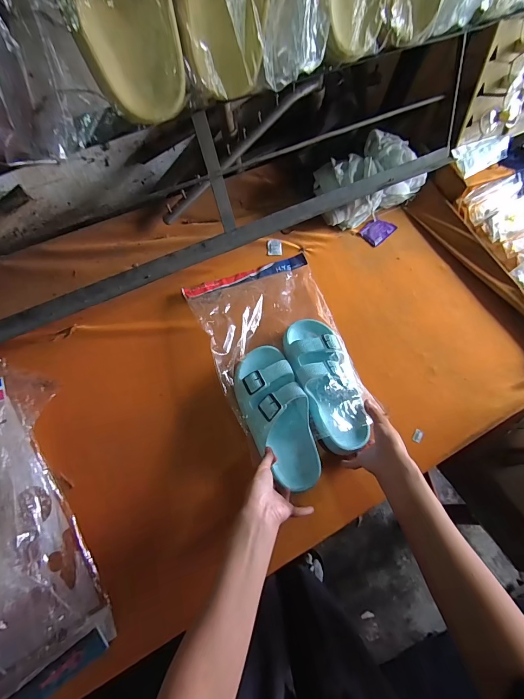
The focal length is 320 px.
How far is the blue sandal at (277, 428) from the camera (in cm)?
52.5
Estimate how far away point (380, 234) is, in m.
0.728
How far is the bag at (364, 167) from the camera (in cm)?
70.9
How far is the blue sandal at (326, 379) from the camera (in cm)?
55.0
